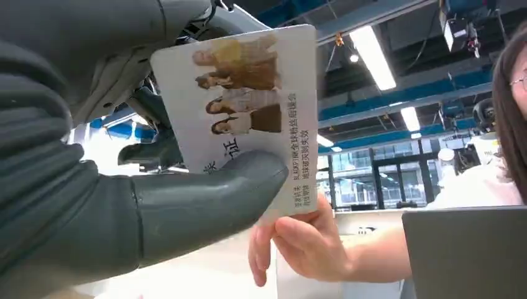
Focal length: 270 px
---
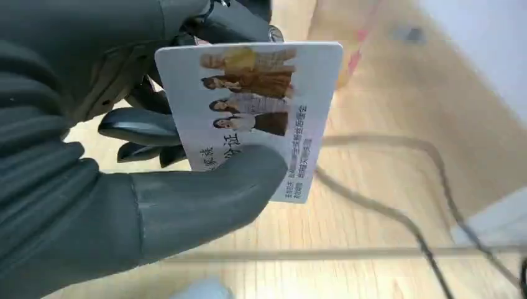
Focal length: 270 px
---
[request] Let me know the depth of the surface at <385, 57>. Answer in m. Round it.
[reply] 0.38
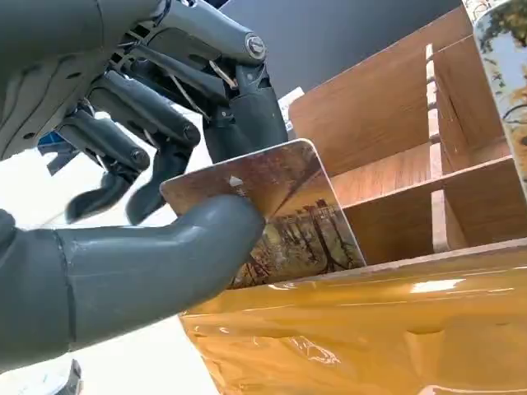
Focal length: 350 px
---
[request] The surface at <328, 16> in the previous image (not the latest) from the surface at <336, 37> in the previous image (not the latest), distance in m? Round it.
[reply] 0.02
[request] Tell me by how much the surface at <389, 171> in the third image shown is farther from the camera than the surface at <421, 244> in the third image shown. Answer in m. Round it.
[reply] 0.10
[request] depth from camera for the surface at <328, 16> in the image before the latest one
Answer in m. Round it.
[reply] 0.26
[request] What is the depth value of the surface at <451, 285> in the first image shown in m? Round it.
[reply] 0.19
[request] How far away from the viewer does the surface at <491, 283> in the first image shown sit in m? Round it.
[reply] 0.18
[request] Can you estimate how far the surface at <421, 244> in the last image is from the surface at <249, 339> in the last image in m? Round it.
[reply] 0.07
